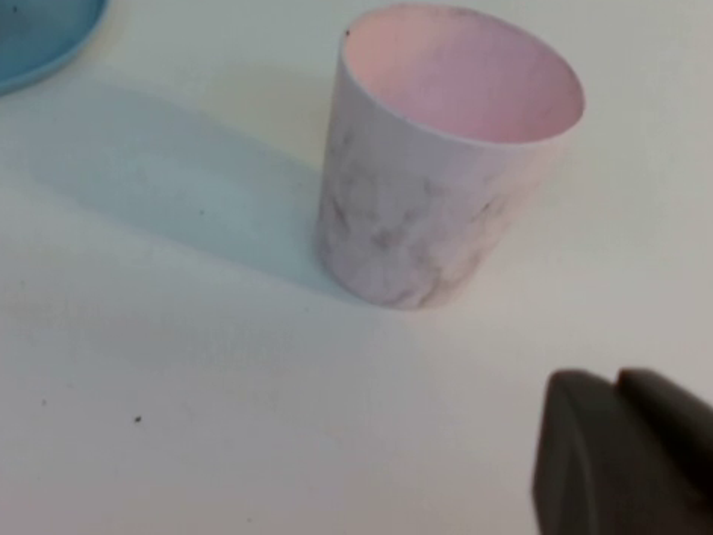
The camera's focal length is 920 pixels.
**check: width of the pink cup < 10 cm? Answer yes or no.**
Yes.

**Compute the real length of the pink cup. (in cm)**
11

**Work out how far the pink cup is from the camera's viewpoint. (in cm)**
35

